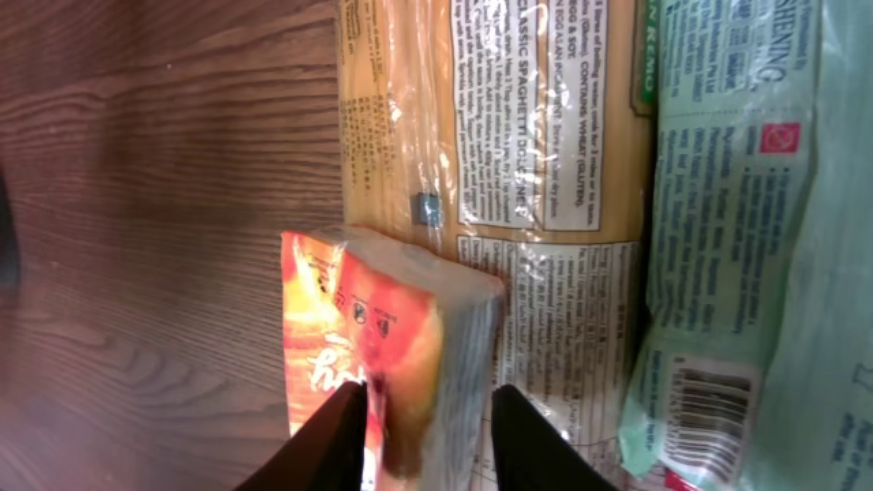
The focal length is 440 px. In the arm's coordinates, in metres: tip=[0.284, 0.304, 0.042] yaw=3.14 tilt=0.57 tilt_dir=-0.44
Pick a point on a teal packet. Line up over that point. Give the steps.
Teal packet: pixel (738, 49)
Where the gripper would land: (431, 406)
Error right in the image ≈ 0.048 m
Error up in the image ≈ 0.072 m
Image right, in the arm's axes = (cos(yaw), sin(yaw)) = (cos(3.14), sin(3.14)) = (-1.000, 0.002)
Image up, in the arm's axes = (-sin(yaw), cos(yaw)) = (-0.002, -1.000)
Move = error right × image right + error up × image up = 0.048 × (-1.000, 0.002) + 0.072 × (-0.002, -1.000) = (-0.048, -0.072) m
New position = tip + move = (0.284, 0.304) + (-0.048, -0.072) = (0.236, 0.232) m
Distance to move = √((-0.048)² + (-0.072)²) = 0.087 m
Lined up before the move (within 0.02 m)? 0.087 ≥ 0.02, so no
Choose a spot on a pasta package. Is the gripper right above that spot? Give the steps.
Pasta package: pixel (498, 89)
Where the gripper would land: (431, 406)
Error right in the image ≈ 0.005 m
Error up in the image ≈ 0.066 m
Image right, in the arm's axes = (cos(yaw), sin(yaw)) = (cos(3.14), sin(3.14)) = (-1.000, 0.002)
Image up, in the arm's axes = (-sin(yaw), cos(yaw)) = (-0.002, -1.000)
Move = error right × image right + error up × image up = 0.005 × (-1.000, 0.002) + 0.066 × (-0.002, -1.000) = (-0.005, -0.066) m
New position = tip + move = (0.284, 0.304) + (-0.005, -0.066) = (0.279, 0.238) m
Distance to move = √((-0.005)² + (-0.066)²) = 0.066 m
Lined up (within 0.02 m)? 0.066 ≥ 0.02, so no
